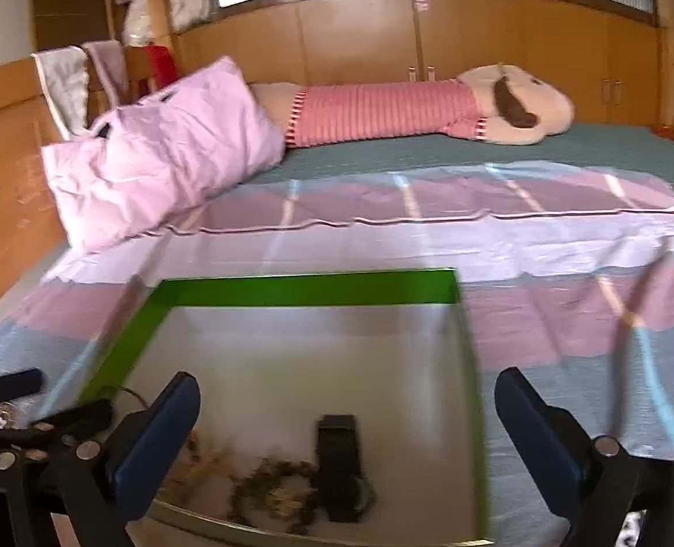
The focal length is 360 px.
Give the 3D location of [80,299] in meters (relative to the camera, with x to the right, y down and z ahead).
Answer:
(-0.403, 0.040, 0.452)

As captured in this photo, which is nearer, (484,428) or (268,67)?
(484,428)

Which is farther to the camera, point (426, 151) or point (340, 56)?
point (340, 56)

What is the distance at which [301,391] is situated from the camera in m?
0.280

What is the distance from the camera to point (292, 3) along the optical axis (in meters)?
0.916

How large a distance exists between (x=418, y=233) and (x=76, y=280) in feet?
1.877

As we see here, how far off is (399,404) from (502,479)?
0.323 feet

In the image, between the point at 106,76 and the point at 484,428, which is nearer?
the point at 484,428

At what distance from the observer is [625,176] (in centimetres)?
50.4

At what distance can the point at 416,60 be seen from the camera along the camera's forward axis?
0.994 meters

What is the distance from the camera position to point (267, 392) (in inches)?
11.18

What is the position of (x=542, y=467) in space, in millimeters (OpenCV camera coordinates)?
(51, 49, 69)

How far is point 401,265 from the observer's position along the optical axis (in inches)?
16.20

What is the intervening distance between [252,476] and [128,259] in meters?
0.470

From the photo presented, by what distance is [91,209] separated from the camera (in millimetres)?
564

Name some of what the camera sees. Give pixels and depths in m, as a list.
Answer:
- beads (268, 491): 0.199 m
- box (297, 289): 0.298 m
- black watch (338, 462): 0.168 m

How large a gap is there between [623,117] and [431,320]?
1.381 m

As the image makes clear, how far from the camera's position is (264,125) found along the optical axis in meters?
0.756
